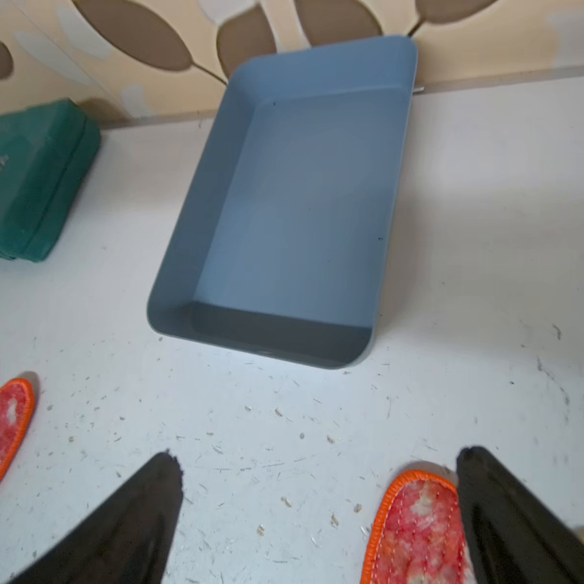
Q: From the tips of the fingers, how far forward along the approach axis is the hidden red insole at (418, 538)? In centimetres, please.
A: 4.6
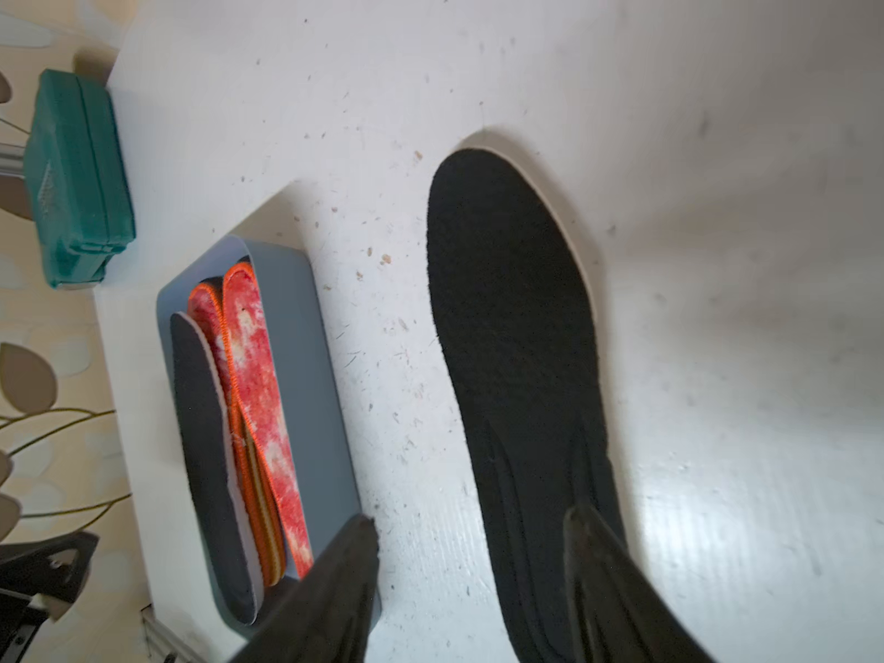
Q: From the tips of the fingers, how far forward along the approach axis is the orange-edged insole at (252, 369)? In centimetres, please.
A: 14.5
